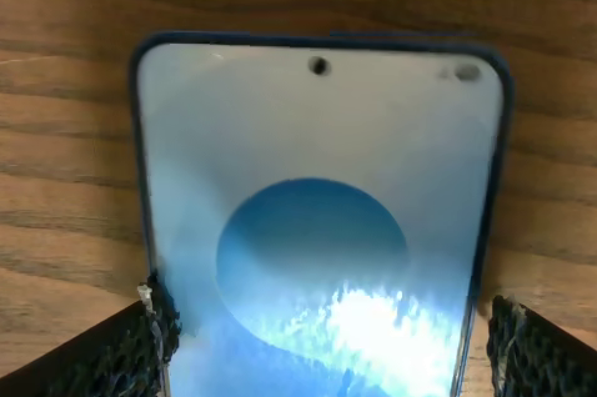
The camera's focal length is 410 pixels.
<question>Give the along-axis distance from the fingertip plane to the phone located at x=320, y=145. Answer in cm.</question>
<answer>around 0.9 centimeters</answer>
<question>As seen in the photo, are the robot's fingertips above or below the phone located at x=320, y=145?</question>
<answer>below</answer>
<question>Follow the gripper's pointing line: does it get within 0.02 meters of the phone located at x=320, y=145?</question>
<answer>no</answer>
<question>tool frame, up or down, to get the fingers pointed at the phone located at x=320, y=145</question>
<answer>up</answer>
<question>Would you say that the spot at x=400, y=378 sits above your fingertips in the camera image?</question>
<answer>no</answer>
